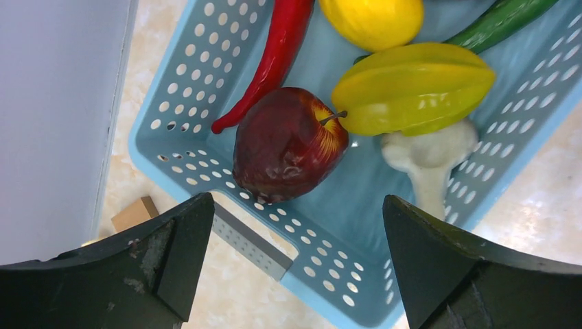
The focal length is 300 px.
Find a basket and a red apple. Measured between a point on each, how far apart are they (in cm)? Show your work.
Basket: at (338, 275), depth ~ 20.0 cm
Red apple: at (292, 135), depth ~ 18.6 cm
Offset in the image plane ~ 9.9 cm
Depth offset = 20.0 - 18.6 = 1.4 cm
Distance = sqrt(offset in the image plane**2 + depth offset**2) = sqrt(9.9**2 + 1.4**2) = 10.0 cm
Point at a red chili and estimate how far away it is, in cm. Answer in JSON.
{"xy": [265, 78], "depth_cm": 23.4}
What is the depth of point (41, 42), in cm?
28.1
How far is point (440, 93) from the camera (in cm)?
17.0
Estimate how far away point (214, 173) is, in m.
0.238
